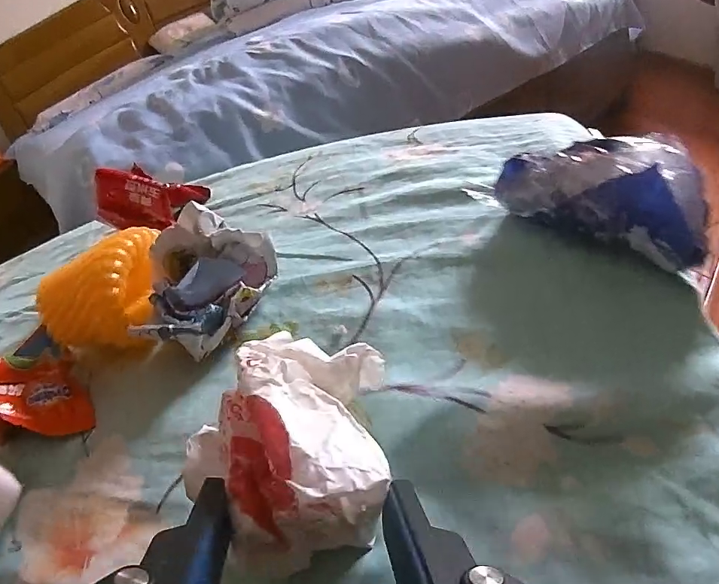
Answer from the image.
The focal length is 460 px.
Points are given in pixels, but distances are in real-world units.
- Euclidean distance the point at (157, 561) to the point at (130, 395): 14.3 centimeters
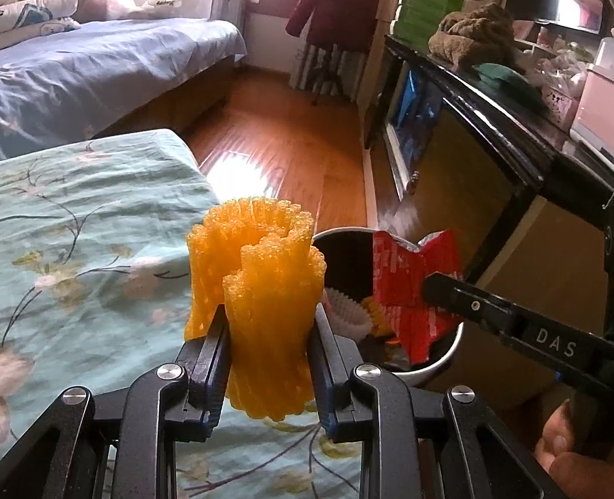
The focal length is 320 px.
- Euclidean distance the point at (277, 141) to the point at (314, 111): 60.4 centimeters
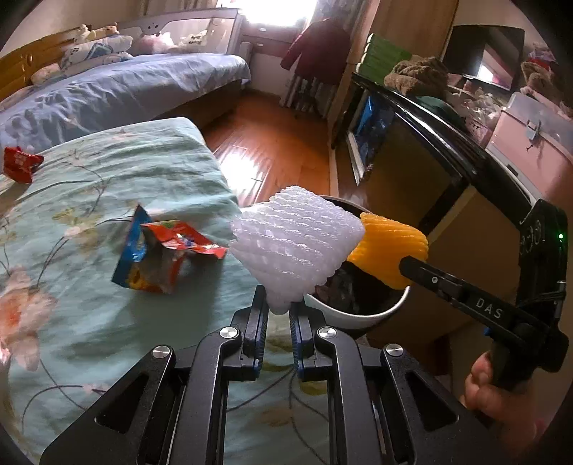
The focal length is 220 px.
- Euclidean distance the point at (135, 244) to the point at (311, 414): 17.0 centimeters
